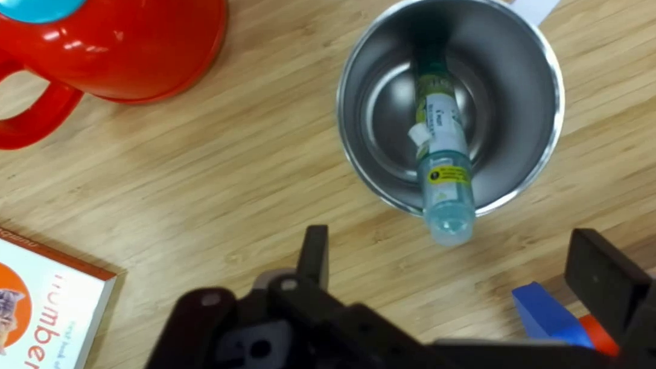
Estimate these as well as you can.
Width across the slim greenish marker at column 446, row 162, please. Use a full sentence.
The slim greenish marker at column 446, row 162 has a width of 0.8 inches.

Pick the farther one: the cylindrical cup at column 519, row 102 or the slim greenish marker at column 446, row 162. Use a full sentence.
Seen from the camera, of the cylindrical cup at column 519, row 102 and the slim greenish marker at column 446, row 162 the further one is the cylindrical cup.

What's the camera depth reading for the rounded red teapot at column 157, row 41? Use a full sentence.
The z-distance from the camera to the rounded red teapot at column 157, row 41 is 8.2 inches.

